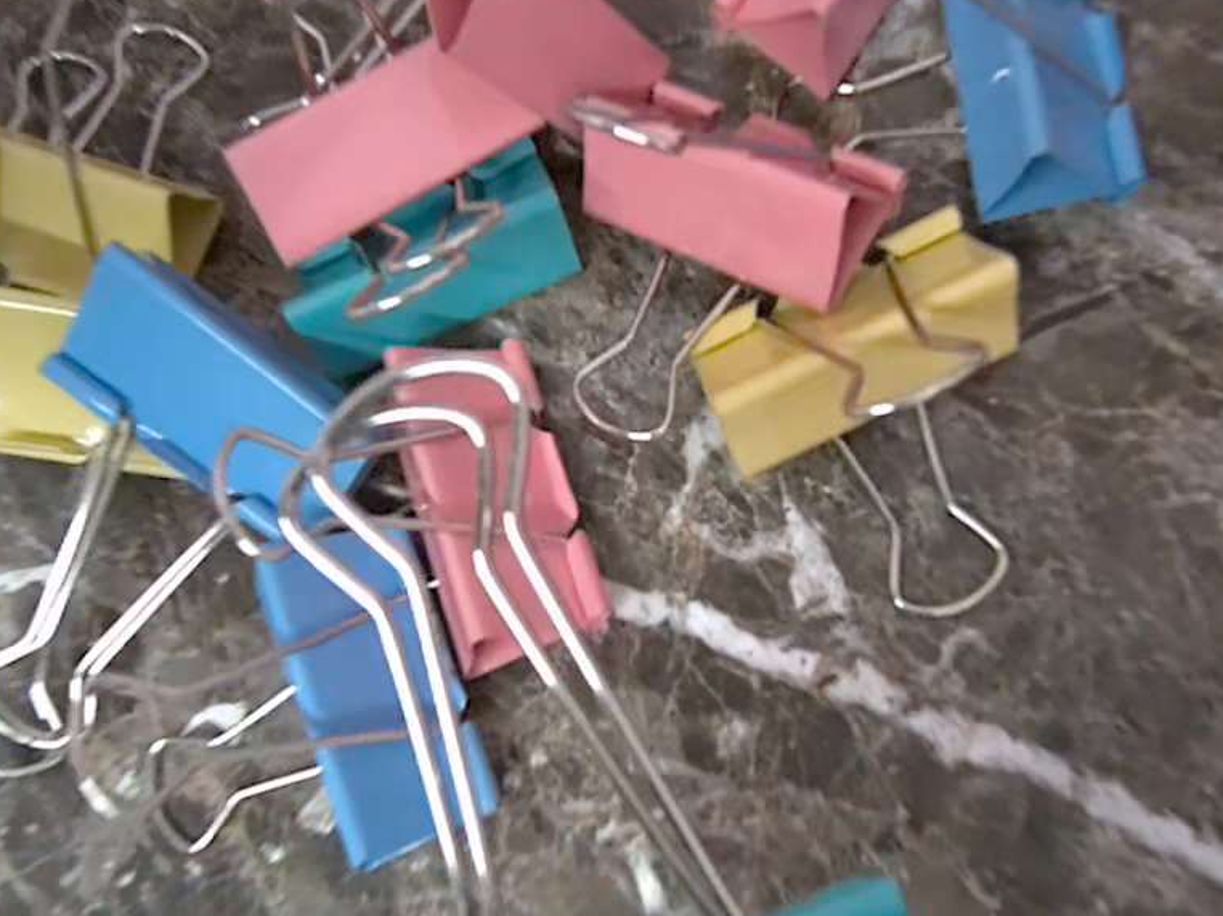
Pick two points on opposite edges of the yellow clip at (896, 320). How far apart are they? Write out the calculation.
Physical size ≈ 5.1 cm
Edge pixels: (711, 409), (1015, 264)
Size in the image = √((1015 − 711)² + (409 − 264)²) = 337 px
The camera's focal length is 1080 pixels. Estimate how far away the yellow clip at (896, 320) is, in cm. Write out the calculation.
Distance from the camera = focal length × physical size / size in the image = 1080 × 5.1 / 337 = 16.3 cm
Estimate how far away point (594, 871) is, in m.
0.178
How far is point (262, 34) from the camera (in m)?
0.224
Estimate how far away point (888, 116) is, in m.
0.198
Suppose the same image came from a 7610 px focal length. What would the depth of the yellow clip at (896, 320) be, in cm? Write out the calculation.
Distance from the camera = focal length × physical size / size in the image = 7610 × 5.1 / 337 = 115.2 cm
